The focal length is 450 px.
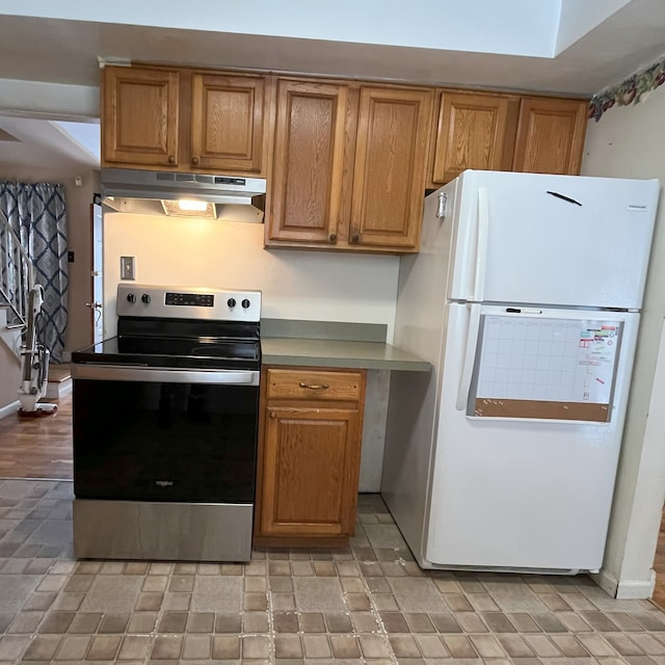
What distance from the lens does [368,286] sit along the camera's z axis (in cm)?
248

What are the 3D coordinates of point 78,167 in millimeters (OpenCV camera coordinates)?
(-2781, -1803, 4910)

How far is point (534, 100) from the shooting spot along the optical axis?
207 centimetres

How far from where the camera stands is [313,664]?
4.64 feet

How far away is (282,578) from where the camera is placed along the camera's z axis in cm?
183

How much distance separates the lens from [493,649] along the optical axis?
4.98ft

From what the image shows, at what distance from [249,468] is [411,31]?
183cm

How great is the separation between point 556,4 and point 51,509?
3.17 metres

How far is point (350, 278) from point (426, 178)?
0.66m

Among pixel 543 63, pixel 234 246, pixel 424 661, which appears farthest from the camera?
pixel 234 246

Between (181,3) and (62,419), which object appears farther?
(62,419)

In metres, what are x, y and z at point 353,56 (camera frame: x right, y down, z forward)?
(0.09, -1.13, 1.84)

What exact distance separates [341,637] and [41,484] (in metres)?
1.91

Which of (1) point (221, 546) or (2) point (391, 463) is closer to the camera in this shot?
(1) point (221, 546)

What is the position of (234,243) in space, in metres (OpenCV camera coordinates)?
(-0.52, -0.47, 2.38)

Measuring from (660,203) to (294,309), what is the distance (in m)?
1.67

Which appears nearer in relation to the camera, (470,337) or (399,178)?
(470,337)

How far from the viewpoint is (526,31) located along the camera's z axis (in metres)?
1.76

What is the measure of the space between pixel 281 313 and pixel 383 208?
79 centimetres

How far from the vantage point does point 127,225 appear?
2.32 metres

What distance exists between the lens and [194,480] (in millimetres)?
1826

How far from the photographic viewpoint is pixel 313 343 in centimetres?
227

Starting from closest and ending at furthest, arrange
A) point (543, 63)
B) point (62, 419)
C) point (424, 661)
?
1. point (424, 661)
2. point (543, 63)
3. point (62, 419)
